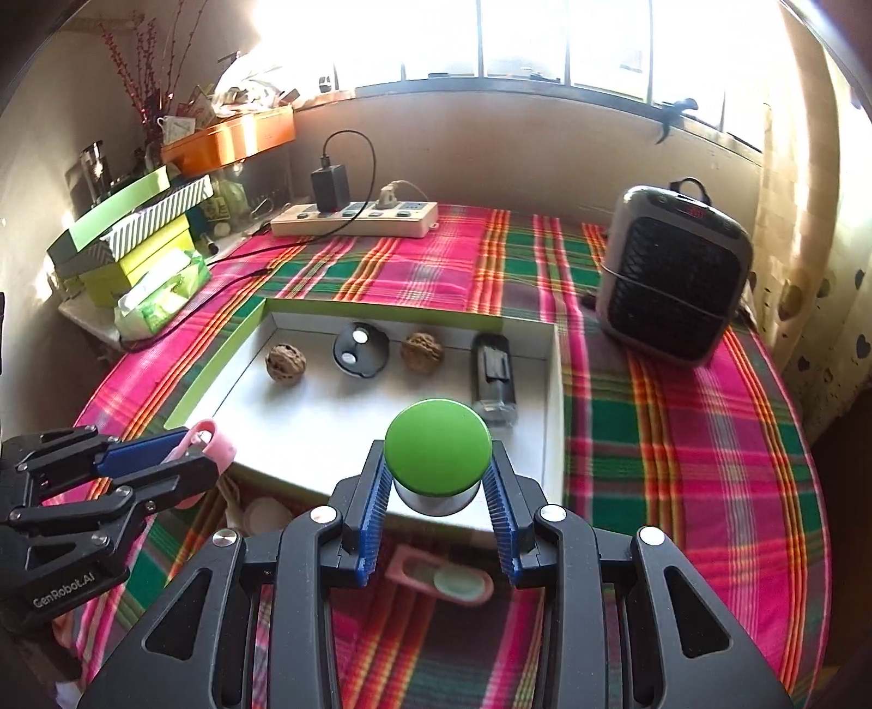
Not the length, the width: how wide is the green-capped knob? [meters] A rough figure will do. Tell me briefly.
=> Approximately 0.03 meters.
